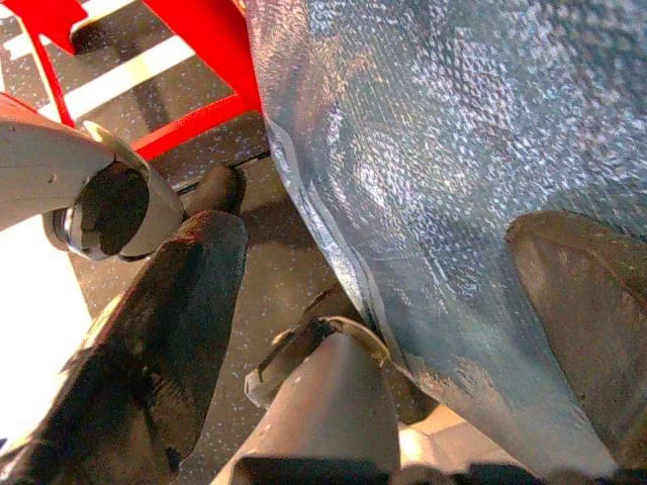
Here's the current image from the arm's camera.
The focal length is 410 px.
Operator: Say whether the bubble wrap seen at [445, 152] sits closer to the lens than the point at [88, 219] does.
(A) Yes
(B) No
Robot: A
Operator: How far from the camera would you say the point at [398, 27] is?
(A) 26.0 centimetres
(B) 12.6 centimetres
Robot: B
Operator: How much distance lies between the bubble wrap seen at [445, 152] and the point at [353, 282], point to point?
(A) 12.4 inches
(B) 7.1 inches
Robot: B
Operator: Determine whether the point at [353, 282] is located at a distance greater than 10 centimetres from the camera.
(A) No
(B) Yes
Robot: B
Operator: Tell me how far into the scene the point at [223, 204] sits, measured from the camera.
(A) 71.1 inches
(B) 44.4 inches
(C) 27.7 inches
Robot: C
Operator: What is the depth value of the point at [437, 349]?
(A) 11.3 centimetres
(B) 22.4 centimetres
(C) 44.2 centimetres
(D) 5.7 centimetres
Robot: B
